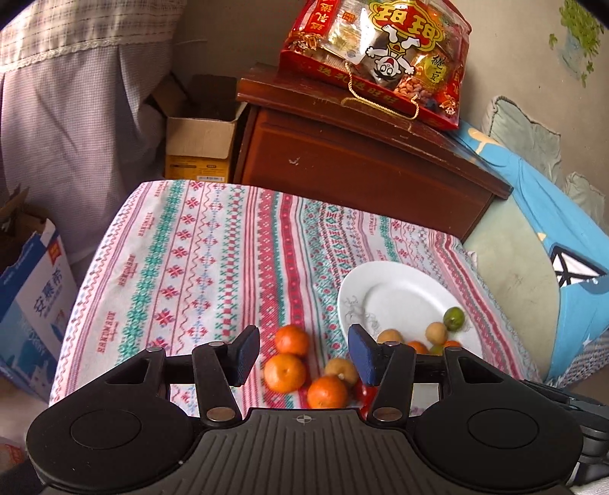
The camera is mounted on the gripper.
Input: Which of the point at (287,118) and the point at (85,340) is at the front, depth-wise?
[A] the point at (287,118)
[B] the point at (85,340)
Output: B
Input: Which of the point at (80,221) and the point at (115,264) is at the front, depth-wise?
[A] the point at (80,221)
[B] the point at (115,264)
Output: B
Input: Which of the point at (226,487) and the point at (263,363) is at the front, depth-wise?
[A] the point at (226,487)
[B] the point at (263,363)
Output: A
Input: depth of the point at (110,296)
[A] 39.2 centimetres
[B] 21.4 centimetres
Output: B
Input: Report the point-to-point distance between the point at (80,221) and the point at (115,264).
[A] 27.5 centimetres
[B] 56.8 centimetres
Output: A
Input: Give an estimate of the distance between the point at (226,487) and the point at (287,118).
[A] 22.7 centimetres
[B] 36.8 centimetres
Output: B
